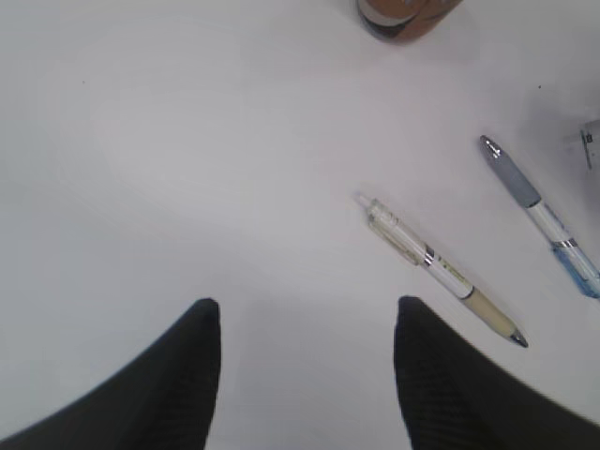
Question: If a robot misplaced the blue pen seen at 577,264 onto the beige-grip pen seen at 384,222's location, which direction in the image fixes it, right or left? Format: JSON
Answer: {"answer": "right"}

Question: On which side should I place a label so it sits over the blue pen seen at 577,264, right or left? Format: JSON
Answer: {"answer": "right"}

